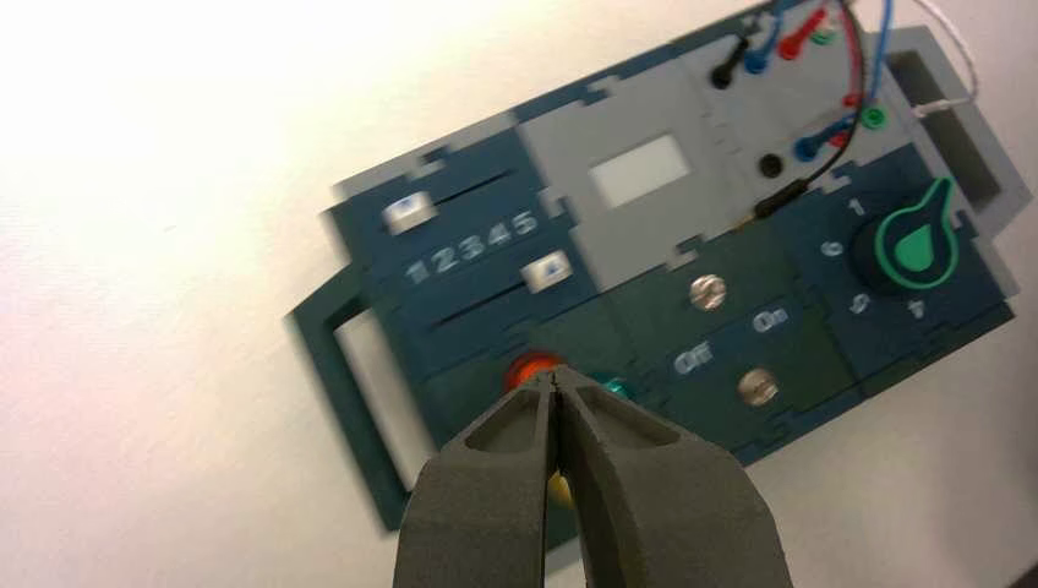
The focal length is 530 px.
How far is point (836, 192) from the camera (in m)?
0.286
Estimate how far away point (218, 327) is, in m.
0.342
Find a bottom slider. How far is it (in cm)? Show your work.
Position in the image: (547, 272)
Edges: (526, 282), (568, 260)
Span in pixels = sqrt((568 - 526)^2 + (282 - 260)^2) = 47 px
Actual span ≈ 2.4 cm
Depth = focal length * actual span / span in pixels = 530 * 2.4 / 47 = 27.1 cm
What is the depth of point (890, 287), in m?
0.266
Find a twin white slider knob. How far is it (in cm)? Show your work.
Position in the image: (405, 211)
Edges: (386, 222), (431, 202)
Span in pixels = sqrt((431 - 386)^2 + (222 - 202)^2) = 49 px
Actual span ≈ 2.4 cm
Depth = focal length * actual span / span in pixels = 530 * 2.4 / 49 = 26.0 cm
